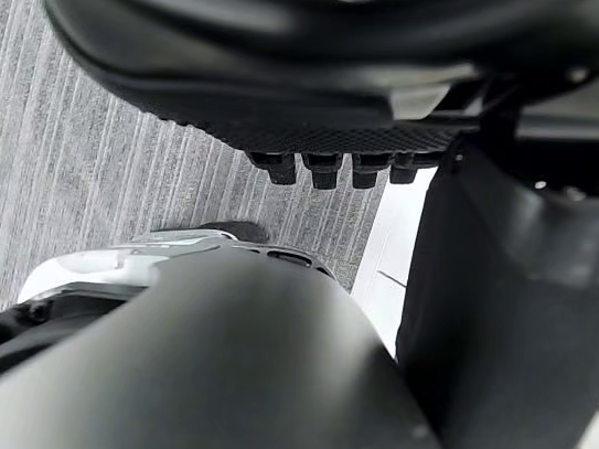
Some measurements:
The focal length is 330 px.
- What's the as-the-crow-flies distance from the spot at pixel [44, 17] to the spot at pixel [24, 210]?
A. 55.6 cm
B. 205.0 cm
C. 106.8 cm
D. 29.0 cm
- D. 29.0 cm
- Please estimate how far the spot at pixel [267, 318] lies from the spot at pixel [99, 99].
A. 351.6 cm
B. 60.3 cm
C. 195.4 cm
D. 108.6 cm
- B. 60.3 cm
- distance the spot at pixel [46, 200] and the spot at pixel [11, 203]
A. 9.9 cm
B. 5.2 cm
C. 2.7 cm
D. 19.0 cm
- B. 5.2 cm
- Which one is closer to the lens, the spot at pixel [330, 373] or the spot at pixel [99, 99], in this image?
A. the spot at pixel [99, 99]
B. the spot at pixel [330, 373]
- B. the spot at pixel [330, 373]
- Guess how far the spot at pixel [24, 210] is from the lens.
A. 25.9 cm
B. 56.7 cm
C. 83.9 cm
D. 38.3 cm
- B. 56.7 cm
- Tell me how far into the scene the spot at pixel [44, 17] sits, measured from the camera.
A. 34.6 cm
B. 53.6 cm
- B. 53.6 cm
